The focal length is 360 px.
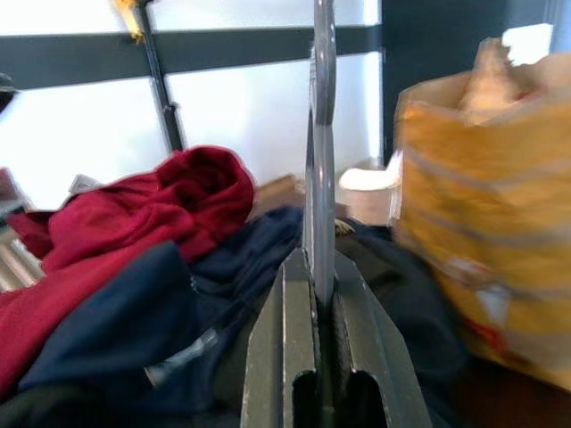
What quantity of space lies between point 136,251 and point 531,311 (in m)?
0.302

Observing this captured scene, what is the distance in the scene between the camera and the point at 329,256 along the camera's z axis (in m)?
0.079

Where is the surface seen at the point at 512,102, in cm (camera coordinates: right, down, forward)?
(20.1, -9.4, 32.0)

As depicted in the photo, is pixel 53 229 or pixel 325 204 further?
pixel 53 229

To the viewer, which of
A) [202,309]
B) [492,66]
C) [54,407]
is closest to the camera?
[54,407]

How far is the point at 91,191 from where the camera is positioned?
0.322 meters

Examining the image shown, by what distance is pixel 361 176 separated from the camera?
61.1 cm

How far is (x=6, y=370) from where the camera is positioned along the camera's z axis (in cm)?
17.5

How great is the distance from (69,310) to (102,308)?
22 millimetres

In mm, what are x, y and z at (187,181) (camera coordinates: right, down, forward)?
(-87, -23, 313)

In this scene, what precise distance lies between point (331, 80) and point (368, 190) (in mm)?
497

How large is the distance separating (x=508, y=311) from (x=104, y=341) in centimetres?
29.7

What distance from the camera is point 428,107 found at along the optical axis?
0.873 ft

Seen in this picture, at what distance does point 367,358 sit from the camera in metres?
0.065

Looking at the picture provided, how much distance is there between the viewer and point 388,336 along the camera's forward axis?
7.2cm

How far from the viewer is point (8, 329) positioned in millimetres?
184

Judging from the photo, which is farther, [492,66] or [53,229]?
[492,66]
